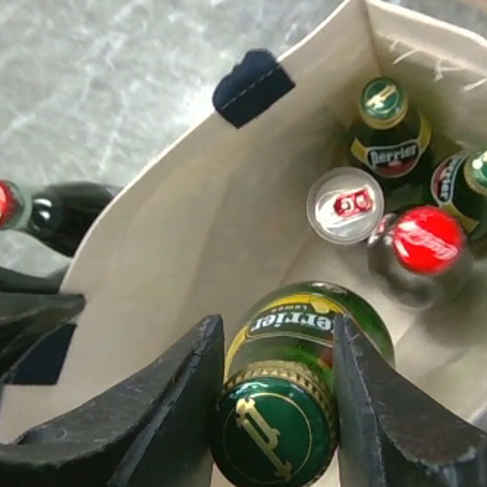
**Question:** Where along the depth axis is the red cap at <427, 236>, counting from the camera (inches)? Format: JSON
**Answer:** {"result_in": 8.9}

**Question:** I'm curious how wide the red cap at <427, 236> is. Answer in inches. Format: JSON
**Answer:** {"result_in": 1.1}

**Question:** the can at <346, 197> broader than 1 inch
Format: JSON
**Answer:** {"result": true}

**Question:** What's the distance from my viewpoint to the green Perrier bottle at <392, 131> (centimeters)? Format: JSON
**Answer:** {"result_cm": 36.8}

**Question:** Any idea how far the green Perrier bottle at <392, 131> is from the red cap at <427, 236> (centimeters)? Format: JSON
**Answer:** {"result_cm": 15.9}

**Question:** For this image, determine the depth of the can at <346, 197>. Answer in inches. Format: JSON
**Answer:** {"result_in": 15.2}

